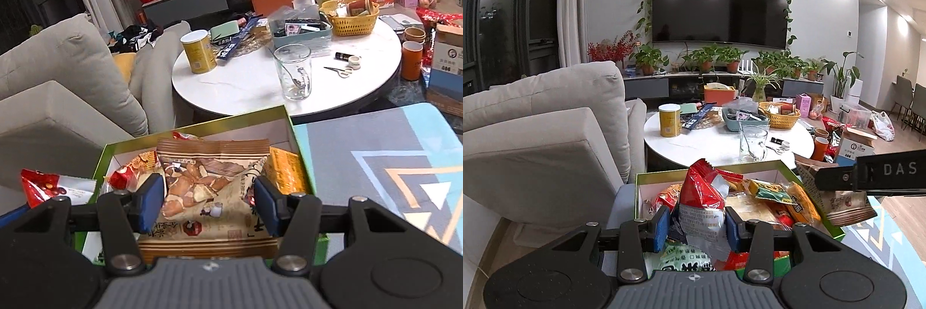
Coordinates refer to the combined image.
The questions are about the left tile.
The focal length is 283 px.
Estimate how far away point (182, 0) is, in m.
2.136
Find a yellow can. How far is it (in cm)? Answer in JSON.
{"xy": [198, 52], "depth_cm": 83.1}
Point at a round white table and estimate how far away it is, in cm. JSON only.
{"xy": [244, 88], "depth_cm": 73.6}
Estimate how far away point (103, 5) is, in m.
2.034
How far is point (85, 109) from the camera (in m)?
0.487
